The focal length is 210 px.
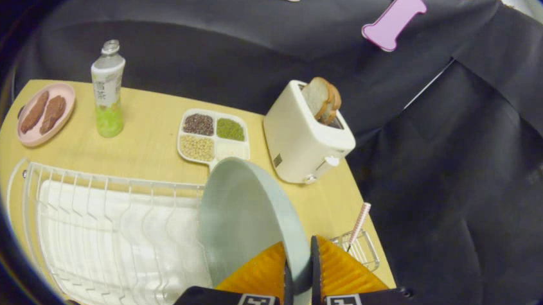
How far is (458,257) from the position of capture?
0.422m

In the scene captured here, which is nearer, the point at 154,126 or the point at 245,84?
the point at 154,126

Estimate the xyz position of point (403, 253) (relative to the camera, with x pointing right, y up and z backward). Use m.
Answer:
(0.551, -0.513, -0.657)

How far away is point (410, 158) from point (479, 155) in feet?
1.074

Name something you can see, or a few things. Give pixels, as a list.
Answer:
- dish rack (106, 237)
- spoon (359, 223)
- plate (247, 219)

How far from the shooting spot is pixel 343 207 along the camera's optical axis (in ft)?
1.762

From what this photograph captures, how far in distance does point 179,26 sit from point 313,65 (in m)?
0.444

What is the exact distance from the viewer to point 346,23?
0.479m

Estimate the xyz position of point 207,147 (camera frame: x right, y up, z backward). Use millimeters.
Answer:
(-152, 14, -472)

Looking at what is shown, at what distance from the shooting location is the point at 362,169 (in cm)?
99.9

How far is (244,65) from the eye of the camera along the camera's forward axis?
0.576m

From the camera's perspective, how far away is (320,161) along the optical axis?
46.0 cm

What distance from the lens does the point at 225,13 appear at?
0.415m

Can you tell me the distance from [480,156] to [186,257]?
3.082 ft

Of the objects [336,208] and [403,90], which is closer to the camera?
[336,208]

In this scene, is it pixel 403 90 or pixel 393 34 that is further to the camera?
pixel 403 90

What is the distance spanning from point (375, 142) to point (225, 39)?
0.863 meters

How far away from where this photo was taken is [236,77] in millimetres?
610
